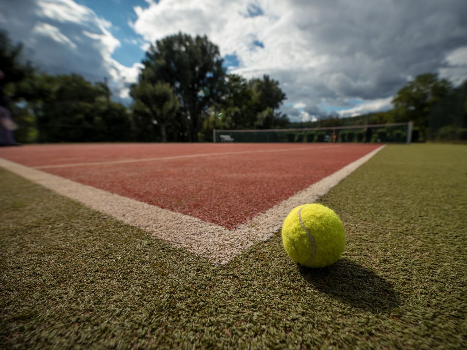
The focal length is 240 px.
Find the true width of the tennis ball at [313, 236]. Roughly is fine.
0.07 meters
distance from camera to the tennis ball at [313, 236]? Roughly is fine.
0.24 meters
